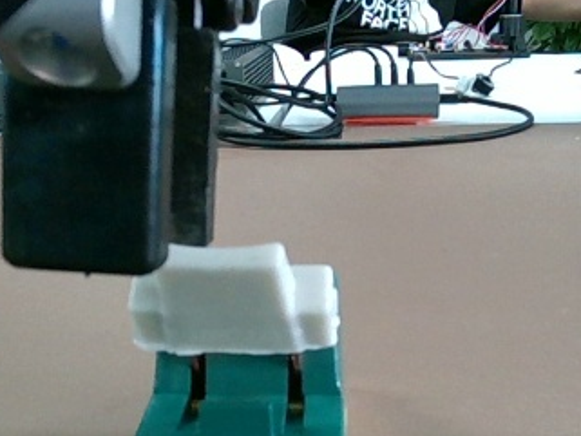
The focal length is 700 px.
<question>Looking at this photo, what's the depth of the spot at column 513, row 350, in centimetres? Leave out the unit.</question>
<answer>23.7</answer>
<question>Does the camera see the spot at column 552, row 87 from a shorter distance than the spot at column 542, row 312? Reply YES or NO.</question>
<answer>NO</answer>
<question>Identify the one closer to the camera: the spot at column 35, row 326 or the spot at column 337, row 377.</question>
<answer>spot at column 337, row 377</answer>
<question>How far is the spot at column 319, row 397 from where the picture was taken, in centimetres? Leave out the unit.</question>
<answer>15.4</answer>
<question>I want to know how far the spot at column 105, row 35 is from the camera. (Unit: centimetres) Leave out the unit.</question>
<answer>9.9</answer>
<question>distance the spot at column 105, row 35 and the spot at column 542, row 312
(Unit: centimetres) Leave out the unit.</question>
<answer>21.3</answer>
